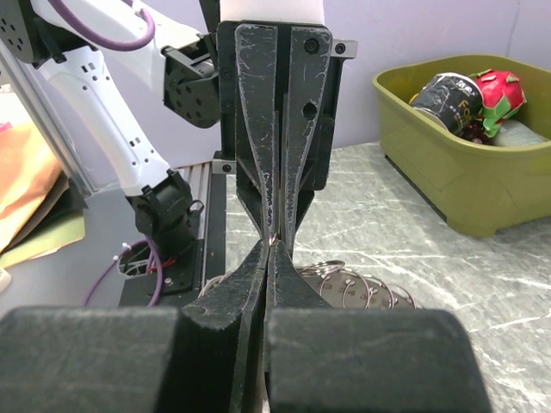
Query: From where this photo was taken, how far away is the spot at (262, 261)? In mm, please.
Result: Depth: 112 mm.
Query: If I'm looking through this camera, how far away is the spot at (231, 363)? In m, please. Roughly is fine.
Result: Approximately 0.05 m.
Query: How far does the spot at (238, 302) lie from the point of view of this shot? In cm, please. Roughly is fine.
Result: I'd estimate 8 cm.
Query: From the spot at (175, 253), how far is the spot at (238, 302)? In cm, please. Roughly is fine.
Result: Looks like 52 cm.
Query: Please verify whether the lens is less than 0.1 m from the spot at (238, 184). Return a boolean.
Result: false
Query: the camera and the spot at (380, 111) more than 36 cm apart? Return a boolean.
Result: true
